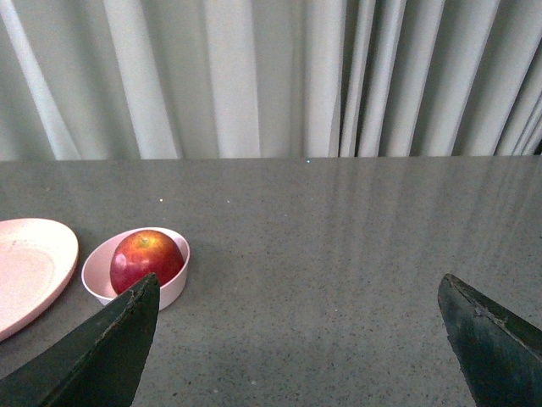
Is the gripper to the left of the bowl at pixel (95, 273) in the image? No
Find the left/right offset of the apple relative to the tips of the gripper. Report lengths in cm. Left: 14.3 centimetres
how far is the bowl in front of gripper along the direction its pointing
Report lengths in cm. 22.6 centimetres
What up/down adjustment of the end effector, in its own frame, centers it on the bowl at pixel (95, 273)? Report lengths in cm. Down: 19.5 centimetres
